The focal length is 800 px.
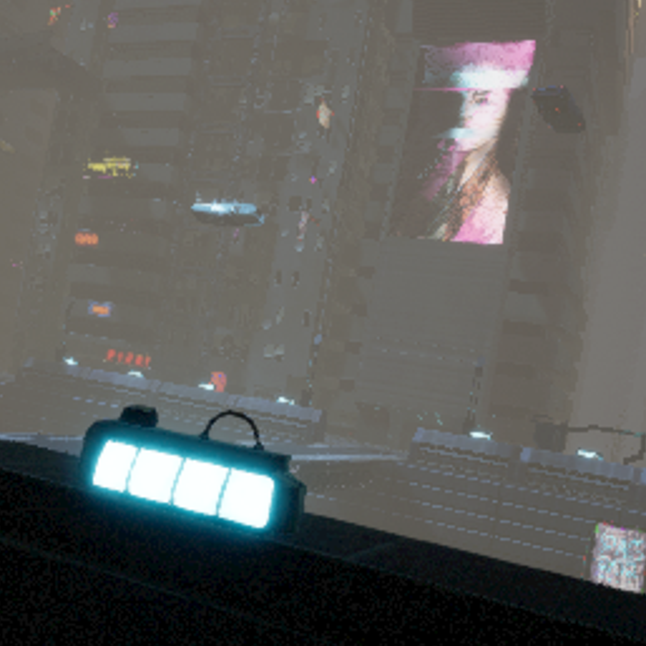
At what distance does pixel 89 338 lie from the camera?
66.9 m

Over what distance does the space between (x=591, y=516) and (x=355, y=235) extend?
37799mm

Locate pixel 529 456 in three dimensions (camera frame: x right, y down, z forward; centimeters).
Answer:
(1105, 731, 4442)

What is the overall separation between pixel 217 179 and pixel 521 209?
23.9 meters

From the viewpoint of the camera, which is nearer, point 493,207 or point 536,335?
point 536,335

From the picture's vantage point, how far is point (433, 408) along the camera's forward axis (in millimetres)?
57180

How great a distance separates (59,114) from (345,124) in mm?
27900

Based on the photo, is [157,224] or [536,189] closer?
[536,189]

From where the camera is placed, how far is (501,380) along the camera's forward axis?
193ft

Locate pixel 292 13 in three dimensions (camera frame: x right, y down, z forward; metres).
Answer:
(-2.72, -25.27, 67.94)

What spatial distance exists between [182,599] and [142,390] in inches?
2016

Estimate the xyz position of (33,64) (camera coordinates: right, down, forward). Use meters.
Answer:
(-24.34, -21.59, 66.98)

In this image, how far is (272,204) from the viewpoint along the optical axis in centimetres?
6602

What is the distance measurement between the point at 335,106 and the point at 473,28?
11.7 meters

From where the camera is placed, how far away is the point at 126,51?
70249 millimetres

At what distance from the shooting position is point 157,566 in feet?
13.7

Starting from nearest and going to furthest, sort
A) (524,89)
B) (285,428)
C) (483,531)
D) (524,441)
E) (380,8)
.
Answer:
(483,531)
(285,428)
(524,441)
(380,8)
(524,89)

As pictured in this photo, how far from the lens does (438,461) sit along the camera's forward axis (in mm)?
46016

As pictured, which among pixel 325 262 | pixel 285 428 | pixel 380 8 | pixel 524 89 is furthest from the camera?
pixel 524 89

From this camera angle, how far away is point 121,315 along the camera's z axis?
217ft

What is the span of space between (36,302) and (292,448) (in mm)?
40779

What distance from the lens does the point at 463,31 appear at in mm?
60238
